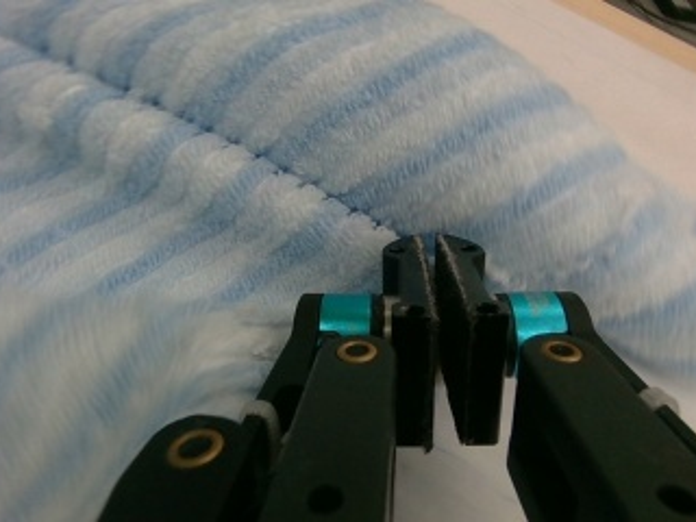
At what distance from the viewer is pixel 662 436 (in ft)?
0.169

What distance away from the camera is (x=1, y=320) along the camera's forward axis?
10.3cm

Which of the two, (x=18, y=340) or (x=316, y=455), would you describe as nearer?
(x=316, y=455)

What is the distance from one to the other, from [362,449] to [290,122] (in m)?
0.096

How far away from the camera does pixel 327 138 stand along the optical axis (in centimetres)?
12.6

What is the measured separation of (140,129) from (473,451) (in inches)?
4.48

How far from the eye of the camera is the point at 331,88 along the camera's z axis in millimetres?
126

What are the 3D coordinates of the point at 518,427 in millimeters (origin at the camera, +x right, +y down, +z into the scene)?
(26, 26, 71)

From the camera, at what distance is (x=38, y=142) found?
0.128m

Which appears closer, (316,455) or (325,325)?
(316,455)

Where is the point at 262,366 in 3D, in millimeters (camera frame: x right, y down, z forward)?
(-15, 19, 86)

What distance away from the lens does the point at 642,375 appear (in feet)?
0.384

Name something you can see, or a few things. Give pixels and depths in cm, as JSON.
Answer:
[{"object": "towel", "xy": [138, 164], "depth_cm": 12.6}]

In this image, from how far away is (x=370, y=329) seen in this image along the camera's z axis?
0.270ft

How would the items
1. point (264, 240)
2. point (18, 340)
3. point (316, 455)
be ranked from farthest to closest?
1. point (264, 240)
2. point (18, 340)
3. point (316, 455)

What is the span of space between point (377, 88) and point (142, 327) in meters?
0.082

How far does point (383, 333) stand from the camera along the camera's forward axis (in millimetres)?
82

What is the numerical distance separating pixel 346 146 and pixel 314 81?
0.065ft
